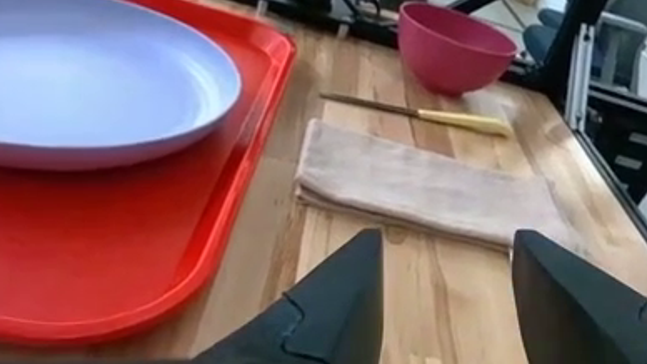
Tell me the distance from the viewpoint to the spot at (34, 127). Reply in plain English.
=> Approximately 0.380 m.
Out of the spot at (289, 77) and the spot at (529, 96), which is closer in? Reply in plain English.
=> That's the spot at (289, 77).
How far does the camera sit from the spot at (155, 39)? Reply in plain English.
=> About 0.501 m.
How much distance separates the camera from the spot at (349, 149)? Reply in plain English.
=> 0.460 m.
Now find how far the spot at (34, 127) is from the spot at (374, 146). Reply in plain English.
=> My estimate is 0.250 m.
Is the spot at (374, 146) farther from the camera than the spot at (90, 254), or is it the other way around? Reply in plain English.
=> the spot at (374, 146)
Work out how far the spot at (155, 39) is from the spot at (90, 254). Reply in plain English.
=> They're about 0.253 m apart.
